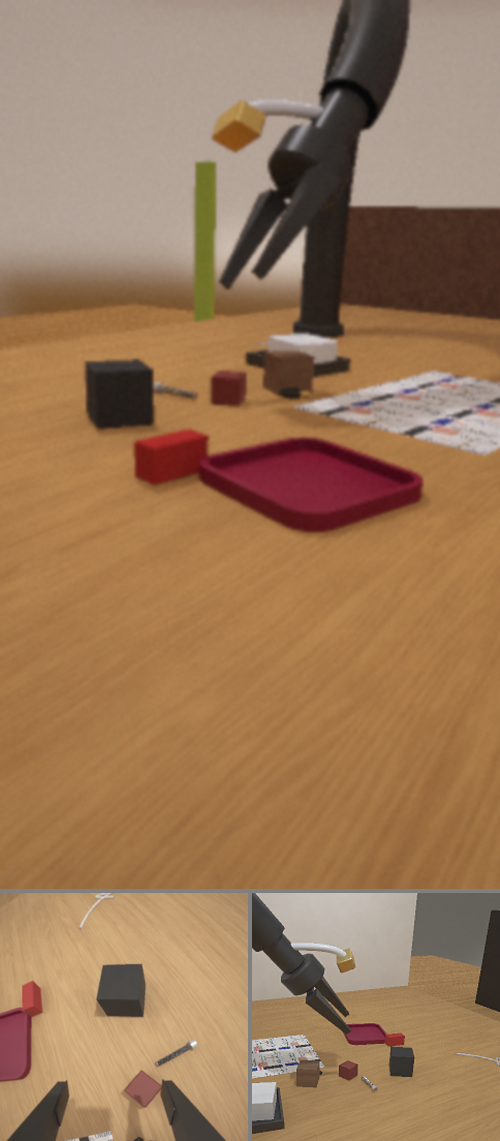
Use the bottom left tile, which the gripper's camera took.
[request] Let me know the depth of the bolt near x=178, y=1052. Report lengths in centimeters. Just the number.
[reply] 24.4
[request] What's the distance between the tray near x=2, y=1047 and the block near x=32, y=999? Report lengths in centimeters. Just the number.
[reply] 10.2
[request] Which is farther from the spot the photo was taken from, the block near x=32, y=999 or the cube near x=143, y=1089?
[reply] block
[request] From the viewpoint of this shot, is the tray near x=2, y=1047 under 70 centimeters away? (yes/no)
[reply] yes
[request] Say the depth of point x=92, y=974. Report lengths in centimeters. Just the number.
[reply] 32.6
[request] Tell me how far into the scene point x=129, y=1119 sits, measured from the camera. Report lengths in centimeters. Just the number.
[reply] 23.0
